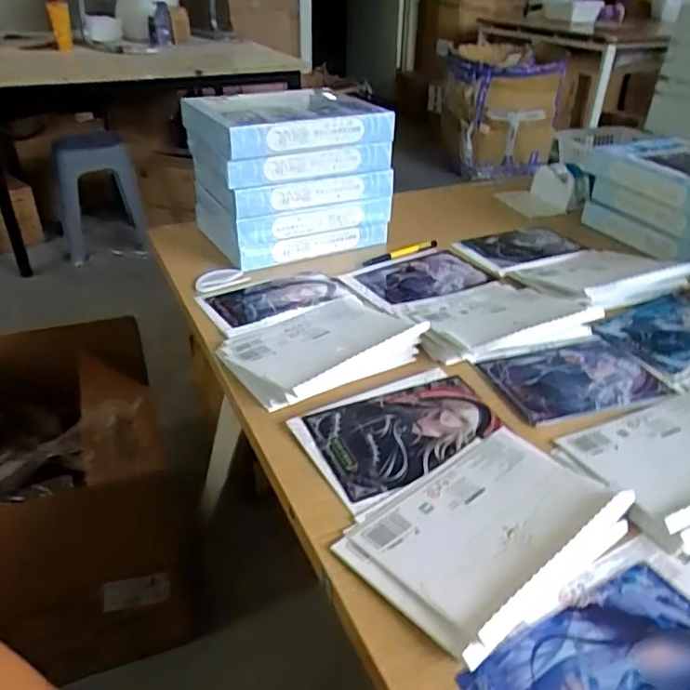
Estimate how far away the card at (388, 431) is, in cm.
53.6
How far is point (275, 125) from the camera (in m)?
0.820
